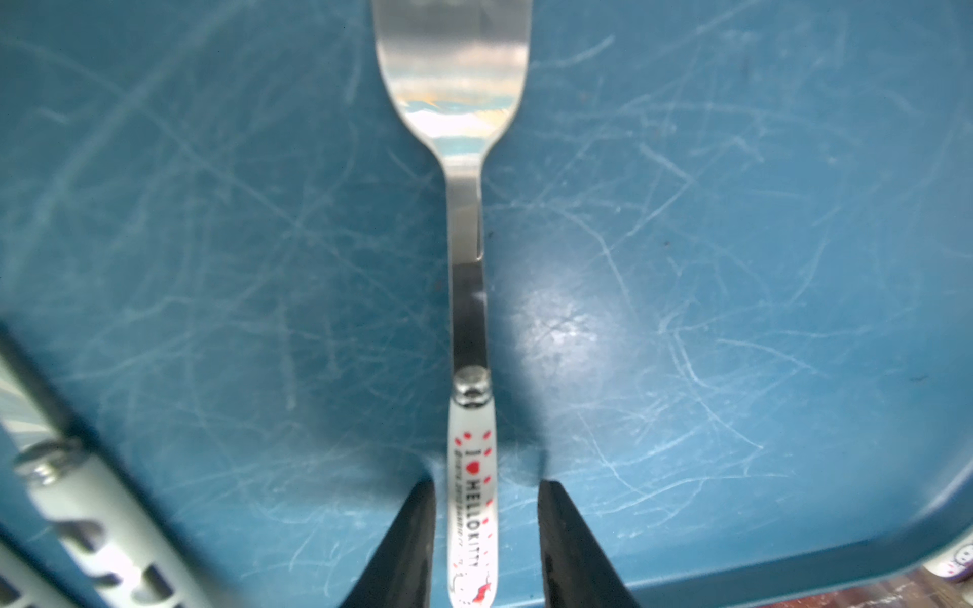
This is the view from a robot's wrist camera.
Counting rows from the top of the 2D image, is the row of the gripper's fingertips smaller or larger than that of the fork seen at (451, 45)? larger
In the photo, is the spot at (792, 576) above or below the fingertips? below
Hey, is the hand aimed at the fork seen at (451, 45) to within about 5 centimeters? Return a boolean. false
